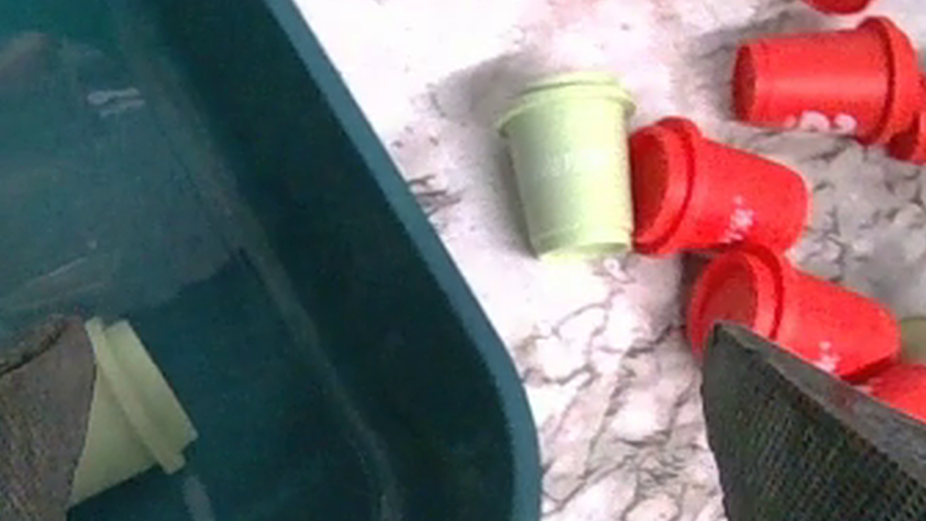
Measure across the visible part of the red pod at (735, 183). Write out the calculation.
Actual size ≈ 4.6 cm
Opposite edges: (633, 188), (804, 181)
Size in pixels = √((804 − 633)² + (188 − 181)²) = 171 px
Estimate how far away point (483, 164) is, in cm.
29.3
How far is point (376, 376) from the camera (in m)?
0.242
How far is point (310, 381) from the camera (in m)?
0.254
